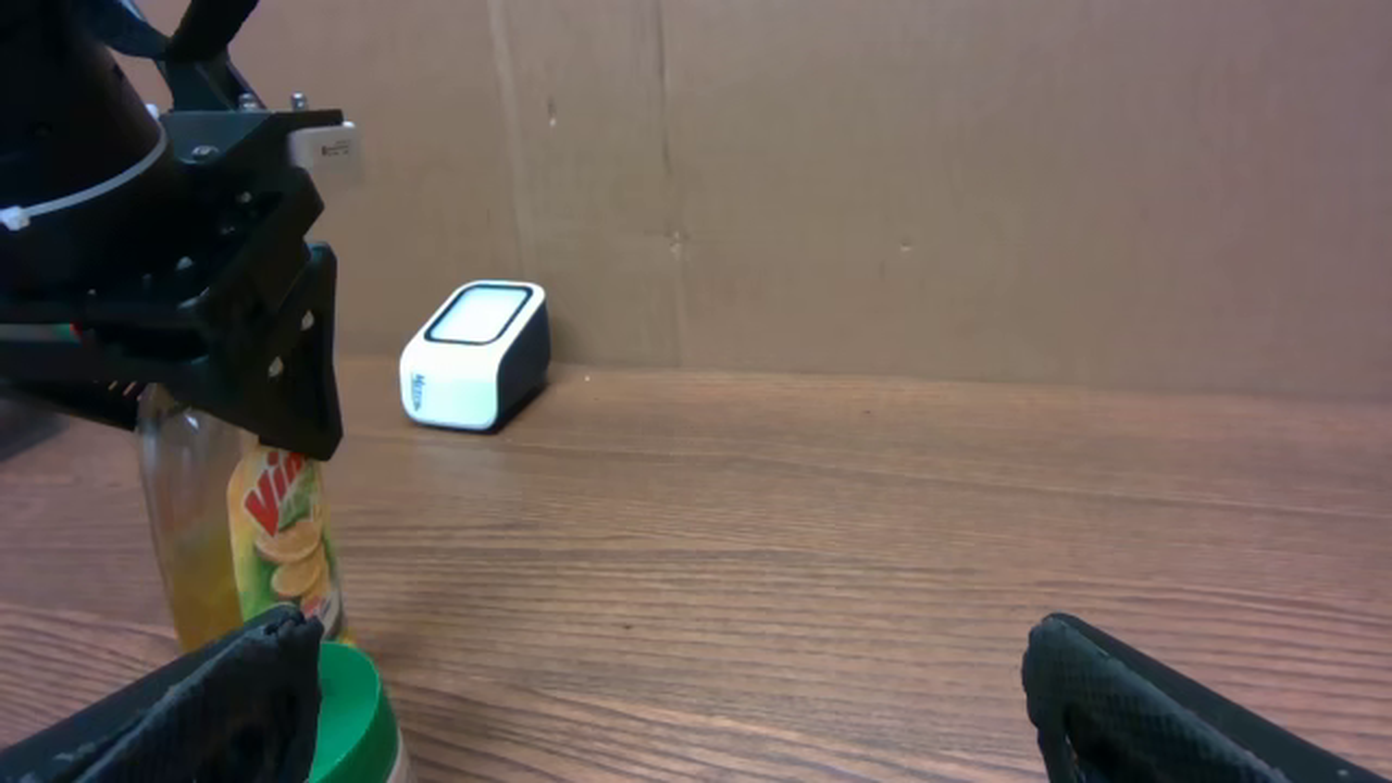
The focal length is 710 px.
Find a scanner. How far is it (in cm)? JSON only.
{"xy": [473, 355], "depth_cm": 54.5}
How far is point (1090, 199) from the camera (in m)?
0.53
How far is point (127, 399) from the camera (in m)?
0.23
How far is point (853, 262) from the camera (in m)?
0.59
